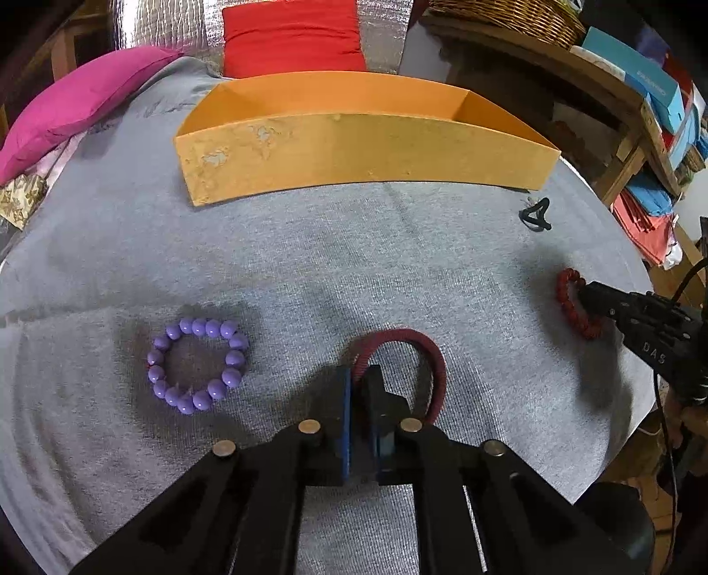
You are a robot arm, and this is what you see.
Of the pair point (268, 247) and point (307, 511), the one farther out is point (268, 247).
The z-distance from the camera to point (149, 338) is 12.2 centimeters.
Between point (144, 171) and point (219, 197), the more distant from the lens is point (144, 171).
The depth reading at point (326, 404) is 9.1 centimeters.
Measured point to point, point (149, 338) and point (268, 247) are 9.3 centimeters apart.
